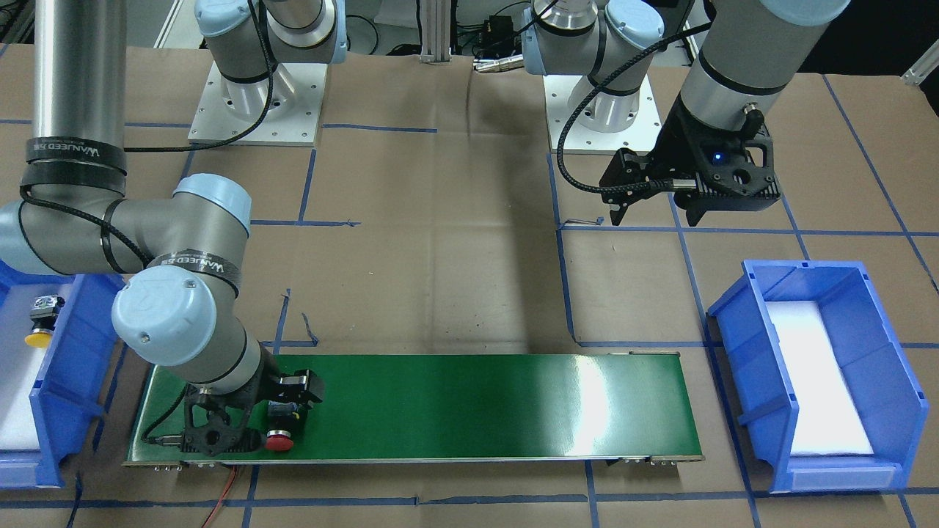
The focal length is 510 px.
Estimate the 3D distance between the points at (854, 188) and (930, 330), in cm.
33.0
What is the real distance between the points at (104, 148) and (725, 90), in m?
0.575
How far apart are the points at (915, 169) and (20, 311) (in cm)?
172.0
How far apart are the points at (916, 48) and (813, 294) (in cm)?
161.7
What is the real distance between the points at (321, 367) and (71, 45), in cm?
47.6
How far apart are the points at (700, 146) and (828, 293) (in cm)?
60.6
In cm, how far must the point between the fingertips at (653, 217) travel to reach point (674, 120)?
15.5
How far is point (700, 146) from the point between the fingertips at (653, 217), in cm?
16.9
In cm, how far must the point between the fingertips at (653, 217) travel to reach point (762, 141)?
17.3
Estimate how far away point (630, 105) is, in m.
1.059
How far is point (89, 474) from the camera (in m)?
0.734
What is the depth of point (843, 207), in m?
1.044
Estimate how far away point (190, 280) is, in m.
0.436
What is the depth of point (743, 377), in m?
0.816
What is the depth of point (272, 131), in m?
1.053
